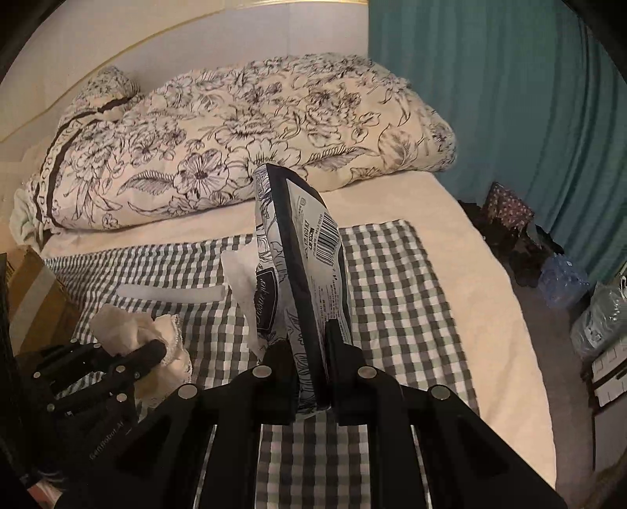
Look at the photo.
Pick the farther one: point column 465, row 120 or point column 376, row 235. -> point column 465, row 120
What's the camera depth reading for point column 520, row 298 (metres)? Roughly is fine. Number only. -> 0.98
Q: distance between point column 418, row 230 and point column 465, row 120 (metres)? Roughly is fine. Number only. -> 1.12
Identify whichever of point column 228, row 76 and point column 418, row 230 lies farther from the camera. -> point column 228, row 76
How much distance separates the camera from point column 123, row 156 (metres)? Roughly is fine. Number only. -> 0.34
Let me know whether point column 206, row 120 is farther from the camera than 0.57 meters. Reply YES or NO. -> NO
